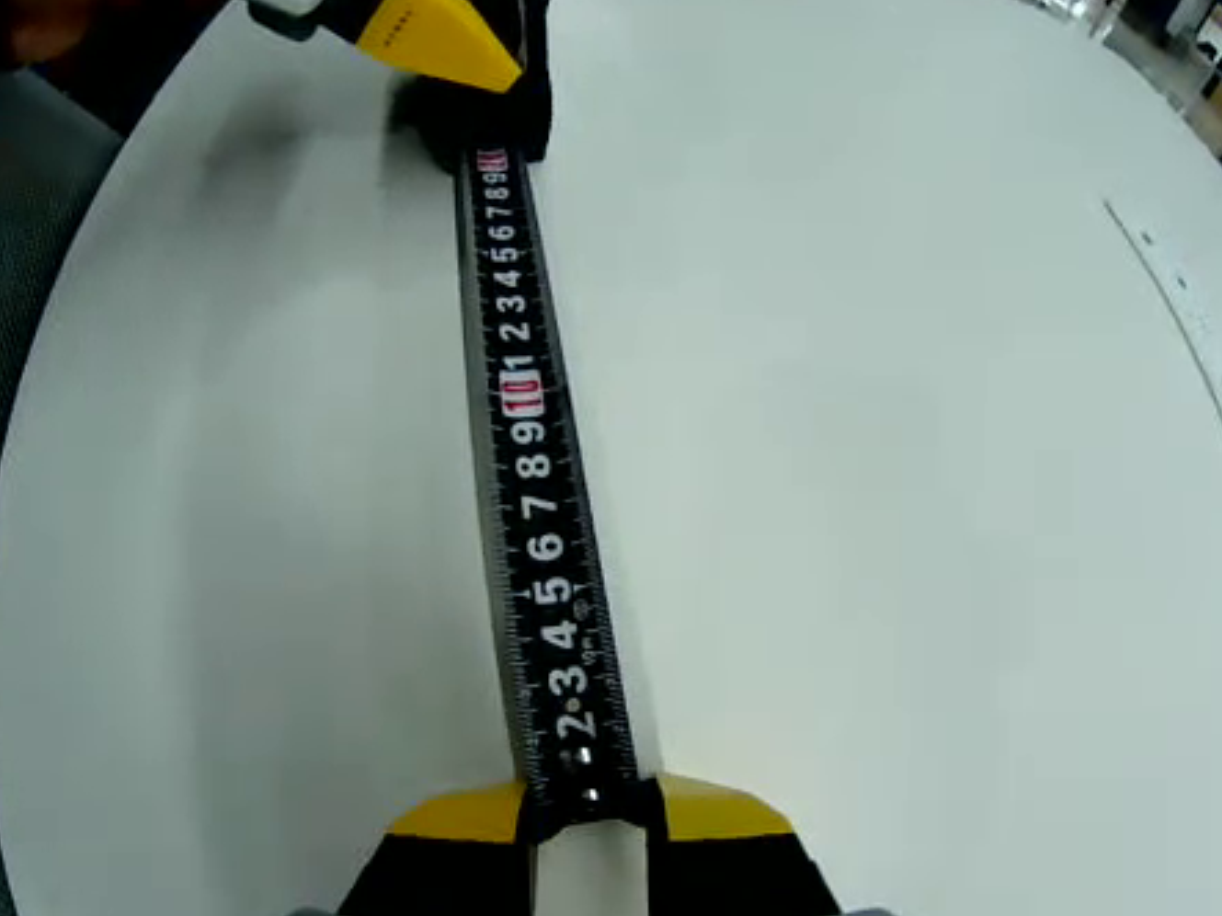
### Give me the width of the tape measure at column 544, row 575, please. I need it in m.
~0.023 metres

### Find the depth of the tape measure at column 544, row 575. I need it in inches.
~4.9 inches

